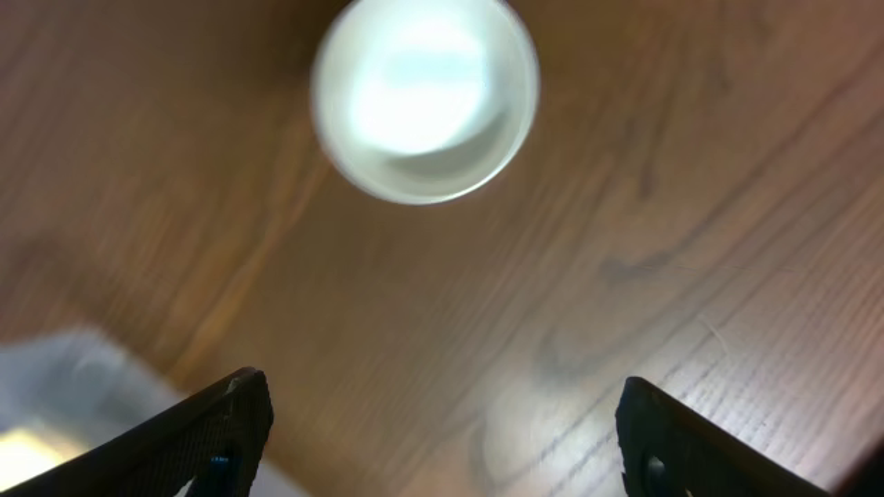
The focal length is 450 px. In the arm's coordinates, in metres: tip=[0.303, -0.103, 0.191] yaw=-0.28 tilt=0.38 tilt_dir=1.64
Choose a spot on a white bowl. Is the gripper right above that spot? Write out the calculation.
White bowl: at (424, 90)
Going straight down, the gripper lands at: (481, 277)
Offset right in the picture ≈ -0.037 m
Offset up in the picture ≈ 0.121 m
Picture right, in the arm's axes = (cos(yaw), sin(yaw)) = (cos(-0.28), sin(-0.28)) = (0.961, -0.276)
Picture up, in the arm's axes = (-sin(yaw), cos(yaw)) = (0.276, 0.961)
Move = offset right × picture right + offset up × picture up = -0.037 × (0.961, -0.276) + 0.121 × (0.276, 0.961) = (-0.002, 0.126) m
Target = tip + move = (0.303, -0.103) + (-0.002, 0.126) = (0.301, 0.023) m
Distance to move = √((-0.002)² + 0.126²) = 0.126 m
Lined up (within 0.02 m)? 0.126 ≥ 0.02, so no
